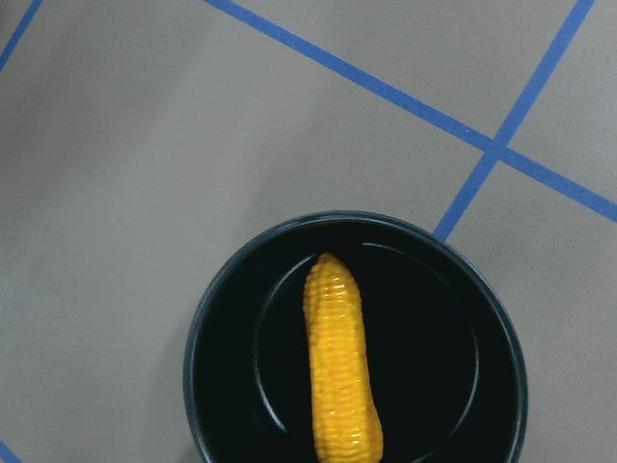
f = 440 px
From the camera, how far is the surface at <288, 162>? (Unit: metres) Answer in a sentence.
Relative to the camera, the surface at <288, 162> sits at a depth of 0.329 meters.
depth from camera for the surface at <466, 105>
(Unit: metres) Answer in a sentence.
The z-distance from the camera to the surface at <466, 105> is 0.303 meters.
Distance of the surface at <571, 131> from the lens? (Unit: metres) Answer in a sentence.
From where the picture was taken, the surface at <571, 131> is about 0.287 meters away.
